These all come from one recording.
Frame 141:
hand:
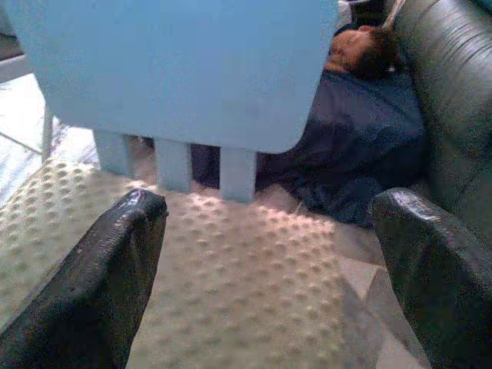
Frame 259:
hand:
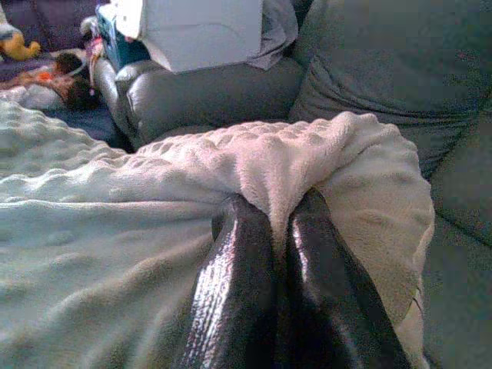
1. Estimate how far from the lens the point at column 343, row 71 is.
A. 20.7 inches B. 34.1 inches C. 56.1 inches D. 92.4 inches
B. 34.1 inches
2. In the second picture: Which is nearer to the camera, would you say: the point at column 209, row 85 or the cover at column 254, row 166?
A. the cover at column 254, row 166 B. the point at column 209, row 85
A. the cover at column 254, row 166
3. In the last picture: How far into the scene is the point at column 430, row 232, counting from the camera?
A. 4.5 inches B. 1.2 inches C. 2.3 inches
A. 4.5 inches
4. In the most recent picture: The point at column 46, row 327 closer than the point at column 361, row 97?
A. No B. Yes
B. Yes
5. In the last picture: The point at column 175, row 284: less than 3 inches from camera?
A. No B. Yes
A. No
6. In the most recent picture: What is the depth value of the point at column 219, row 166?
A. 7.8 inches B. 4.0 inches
B. 4.0 inches
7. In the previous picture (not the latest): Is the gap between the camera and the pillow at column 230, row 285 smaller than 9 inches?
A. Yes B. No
B. No
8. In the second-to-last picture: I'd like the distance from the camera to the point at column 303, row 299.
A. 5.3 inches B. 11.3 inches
B. 11.3 inches
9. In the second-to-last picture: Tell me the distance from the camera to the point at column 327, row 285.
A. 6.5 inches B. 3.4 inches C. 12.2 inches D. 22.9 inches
C. 12.2 inches
